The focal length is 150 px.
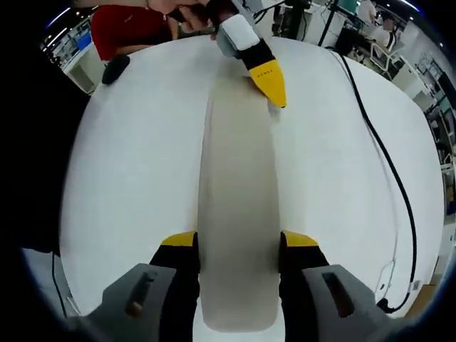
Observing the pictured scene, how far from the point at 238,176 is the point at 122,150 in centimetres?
15.3

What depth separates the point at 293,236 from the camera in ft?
0.308

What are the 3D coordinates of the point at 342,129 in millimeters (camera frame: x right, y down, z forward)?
(137, -47, 155)

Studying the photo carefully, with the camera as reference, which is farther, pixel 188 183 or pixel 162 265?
pixel 188 183

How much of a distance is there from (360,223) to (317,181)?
79 mm

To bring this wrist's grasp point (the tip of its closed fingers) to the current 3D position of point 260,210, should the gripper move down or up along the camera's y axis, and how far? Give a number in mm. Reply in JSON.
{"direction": "up", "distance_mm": 25}

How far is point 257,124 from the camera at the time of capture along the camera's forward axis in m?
0.122

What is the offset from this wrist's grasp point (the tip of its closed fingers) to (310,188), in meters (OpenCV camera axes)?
(0.061, -0.034, 0.005)

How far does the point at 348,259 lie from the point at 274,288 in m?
0.103

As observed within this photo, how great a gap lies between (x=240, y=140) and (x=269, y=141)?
23 mm

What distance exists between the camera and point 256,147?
0.378 feet

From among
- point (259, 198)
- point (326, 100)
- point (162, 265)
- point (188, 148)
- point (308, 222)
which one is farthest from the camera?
point (326, 100)

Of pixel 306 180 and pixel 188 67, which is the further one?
pixel 188 67

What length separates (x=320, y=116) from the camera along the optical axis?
0.525 ft

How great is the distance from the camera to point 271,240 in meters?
0.091

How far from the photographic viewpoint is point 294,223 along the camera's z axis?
123mm

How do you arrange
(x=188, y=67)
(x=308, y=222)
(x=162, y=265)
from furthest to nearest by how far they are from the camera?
(x=188, y=67)
(x=308, y=222)
(x=162, y=265)

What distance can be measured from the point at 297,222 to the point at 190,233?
0.308 ft

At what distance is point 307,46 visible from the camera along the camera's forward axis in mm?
224

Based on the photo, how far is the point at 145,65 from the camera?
21.0 centimetres

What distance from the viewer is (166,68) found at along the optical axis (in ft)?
0.650

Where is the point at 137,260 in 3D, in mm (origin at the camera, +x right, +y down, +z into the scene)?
(-104, 99, 110)

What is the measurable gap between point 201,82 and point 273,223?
0.189 m

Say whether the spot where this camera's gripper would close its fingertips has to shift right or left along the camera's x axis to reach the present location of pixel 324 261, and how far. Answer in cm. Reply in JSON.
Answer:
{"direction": "right", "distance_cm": 3.8}

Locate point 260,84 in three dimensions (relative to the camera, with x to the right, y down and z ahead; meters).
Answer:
(0.022, -0.077, 0.126)

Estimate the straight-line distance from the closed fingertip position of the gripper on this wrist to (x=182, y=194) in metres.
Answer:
0.067

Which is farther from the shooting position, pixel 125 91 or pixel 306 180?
pixel 125 91
